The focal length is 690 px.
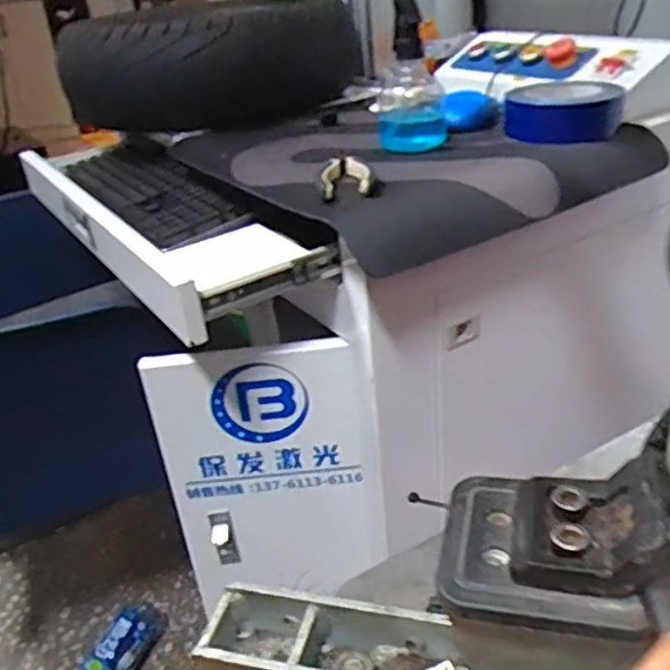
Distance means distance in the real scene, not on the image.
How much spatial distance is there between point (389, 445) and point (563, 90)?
1.495 feet

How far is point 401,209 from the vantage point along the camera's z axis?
0.65 metres

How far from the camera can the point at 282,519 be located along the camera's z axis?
77.7 cm

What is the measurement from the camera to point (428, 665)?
329 millimetres

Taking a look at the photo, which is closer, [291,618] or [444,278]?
[291,618]

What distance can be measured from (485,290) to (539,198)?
10.3 centimetres

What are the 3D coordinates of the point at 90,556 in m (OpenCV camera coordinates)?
(-0.437, 0.397, 1.229)

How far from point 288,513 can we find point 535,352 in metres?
0.33

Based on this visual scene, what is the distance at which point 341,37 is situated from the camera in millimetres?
1096

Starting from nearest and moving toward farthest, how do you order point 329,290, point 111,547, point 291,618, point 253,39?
point 291,618
point 329,290
point 253,39
point 111,547

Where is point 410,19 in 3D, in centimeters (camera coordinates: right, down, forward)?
(8.3, -34.6, 75.2)

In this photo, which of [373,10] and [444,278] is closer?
[444,278]

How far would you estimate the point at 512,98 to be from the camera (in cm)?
78.6

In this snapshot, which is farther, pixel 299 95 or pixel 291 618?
pixel 299 95

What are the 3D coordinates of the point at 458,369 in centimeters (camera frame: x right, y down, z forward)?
(13.1, 3.7, 73.2)

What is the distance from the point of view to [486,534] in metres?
0.26

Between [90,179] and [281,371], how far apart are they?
0.39 m

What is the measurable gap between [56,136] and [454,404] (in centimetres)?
176.5

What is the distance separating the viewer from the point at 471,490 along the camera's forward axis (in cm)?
28.2

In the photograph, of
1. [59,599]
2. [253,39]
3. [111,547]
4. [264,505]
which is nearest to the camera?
[264,505]

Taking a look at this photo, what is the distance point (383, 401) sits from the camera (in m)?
0.73

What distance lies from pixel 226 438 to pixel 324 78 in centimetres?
70.2

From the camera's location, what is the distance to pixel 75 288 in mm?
1057
